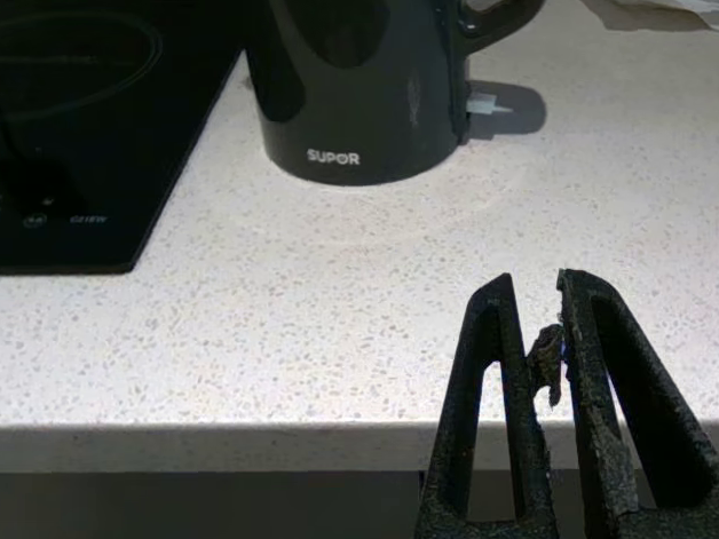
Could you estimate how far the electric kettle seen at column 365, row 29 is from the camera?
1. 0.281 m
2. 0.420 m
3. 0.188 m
2.
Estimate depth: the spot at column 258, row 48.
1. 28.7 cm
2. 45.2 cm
2.
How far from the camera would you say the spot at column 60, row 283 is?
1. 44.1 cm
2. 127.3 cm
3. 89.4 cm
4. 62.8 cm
1.
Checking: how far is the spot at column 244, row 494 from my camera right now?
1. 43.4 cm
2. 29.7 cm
1.
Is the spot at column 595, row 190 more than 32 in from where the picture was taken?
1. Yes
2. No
2.
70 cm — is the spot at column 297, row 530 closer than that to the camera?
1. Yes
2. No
1.
